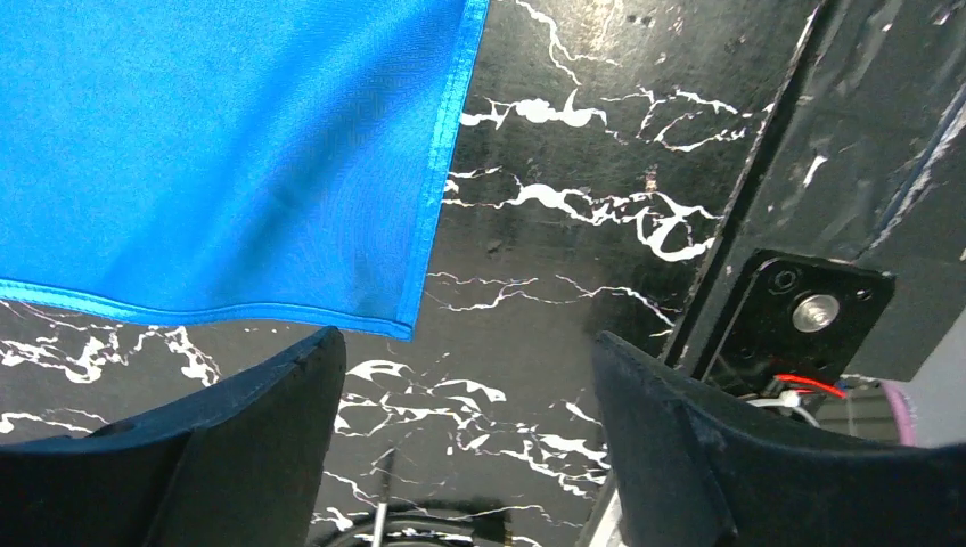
[request] how far forward must the claw go to be level with the cloth near (229, 130)
Measure in millimetres. Just the number.
[reply] 81
[request] The gripper needs to line up with the cloth near (229, 130); what side-to-side move does that take, in millimetres? Just the number. Count left as positive.
[reply] 91
